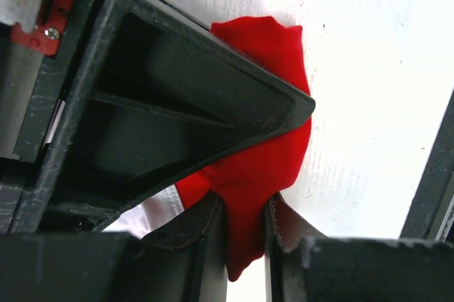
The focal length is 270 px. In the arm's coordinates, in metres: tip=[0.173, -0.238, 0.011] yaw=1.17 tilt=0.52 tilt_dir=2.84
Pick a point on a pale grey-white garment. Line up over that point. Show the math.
Pale grey-white garment: pixel (159, 209)
Going straight down, the gripper lands at: (249, 181)
Error right in the picture: about -0.054 m
Error up in the picture: about -0.021 m
Picture right, in the arm's axes = (cos(yaw), sin(yaw)) = (cos(1.17), sin(1.17)) = (0.390, 0.921)
Picture up, in the arm's axes = (-sin(yaw), cos(yaw)) = (-0.921, 0.390)
Move = error right * picture right + error up * picture up = -0.054 * (0.390, 0.921) + (-0.021) * (-0.921, 0.390) = (-0.002, -0.058) m
Goal = tip + move = (0.173, -0.238) + (-0.002, -0.058) = (0.171, -0.296) m
Length of the move = sqrt((-0.002)^2 + (-0.058)^2) = 0.058 m
Lined up before the move (within 0.02 m)? 0.058 >= 0.02, so no
